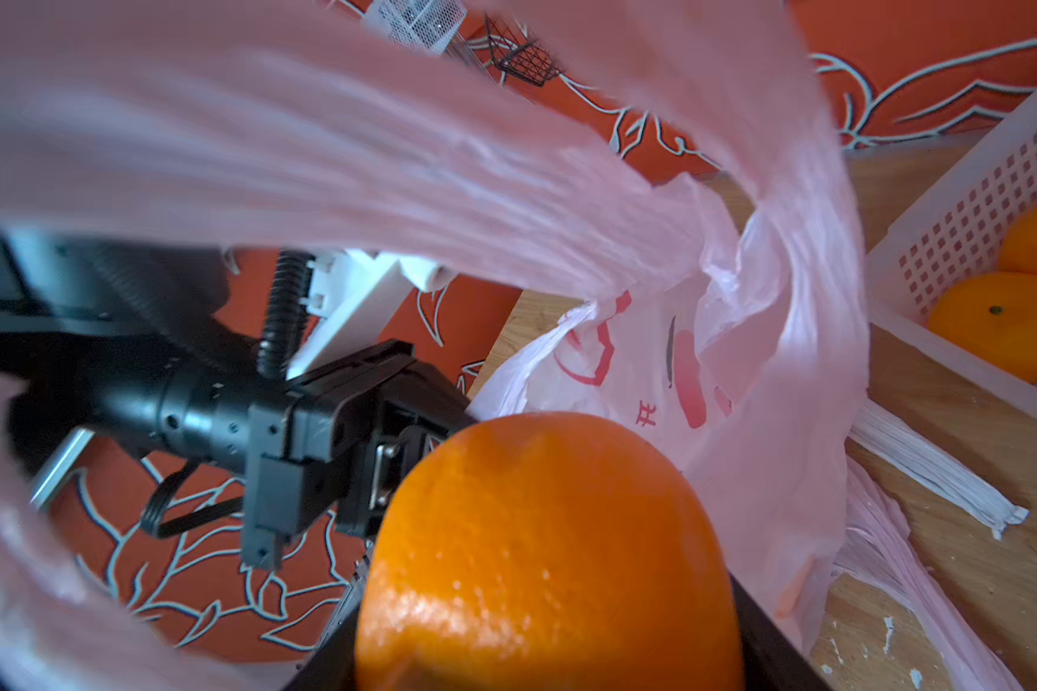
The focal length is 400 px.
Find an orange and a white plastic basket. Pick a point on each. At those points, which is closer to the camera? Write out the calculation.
Orange: pixel (551, 583), depth ~ 5.6 cm
White plastic basket: pixel (939, 246), depth ~ 31.1 cm
Comparison: 5.6 < 31.1
Answer: orange
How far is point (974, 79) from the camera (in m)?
0.394
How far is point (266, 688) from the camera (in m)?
0.221
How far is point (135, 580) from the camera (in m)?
0.532
